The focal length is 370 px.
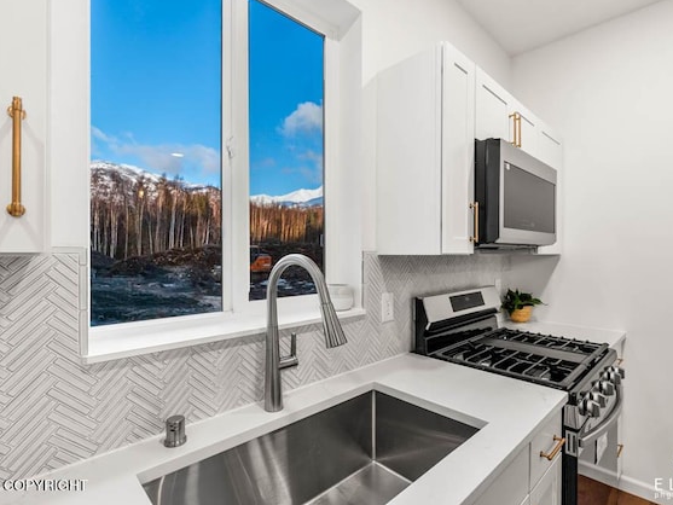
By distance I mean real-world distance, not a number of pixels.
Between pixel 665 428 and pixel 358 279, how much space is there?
1.96m

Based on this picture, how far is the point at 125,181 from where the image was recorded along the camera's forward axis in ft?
3.50

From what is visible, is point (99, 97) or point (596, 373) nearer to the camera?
point (99, 97)

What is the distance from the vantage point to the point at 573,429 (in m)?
1.24

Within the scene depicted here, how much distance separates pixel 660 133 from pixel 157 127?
2.50m

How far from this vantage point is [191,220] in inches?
47.2

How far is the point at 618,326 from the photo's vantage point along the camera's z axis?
2165 mm

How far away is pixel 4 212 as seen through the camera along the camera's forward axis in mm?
545

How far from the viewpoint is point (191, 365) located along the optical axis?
1.00 meters

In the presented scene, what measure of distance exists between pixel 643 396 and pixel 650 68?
1.83 m

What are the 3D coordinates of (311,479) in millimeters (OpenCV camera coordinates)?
(-76, 676, 1116)

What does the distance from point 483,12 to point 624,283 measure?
176 cm

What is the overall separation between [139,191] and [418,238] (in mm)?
942

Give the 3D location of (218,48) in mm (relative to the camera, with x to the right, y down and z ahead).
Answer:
(-403, -693, 1268)

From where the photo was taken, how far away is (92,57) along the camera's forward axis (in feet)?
3.35

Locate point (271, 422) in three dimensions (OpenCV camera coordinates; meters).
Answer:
(-0.18, 0.46, 1.03)

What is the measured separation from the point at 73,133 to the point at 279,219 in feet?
2.38

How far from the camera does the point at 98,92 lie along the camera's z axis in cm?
103

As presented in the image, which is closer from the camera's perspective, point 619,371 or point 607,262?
point 619,371

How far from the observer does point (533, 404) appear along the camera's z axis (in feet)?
3.78

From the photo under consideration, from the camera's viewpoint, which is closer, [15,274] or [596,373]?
[15,274]

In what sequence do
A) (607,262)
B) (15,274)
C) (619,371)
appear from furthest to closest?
1. (607,262)
2. (619,371)
3. (15,274)

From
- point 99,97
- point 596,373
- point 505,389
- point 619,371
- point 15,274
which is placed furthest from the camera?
point 619,371
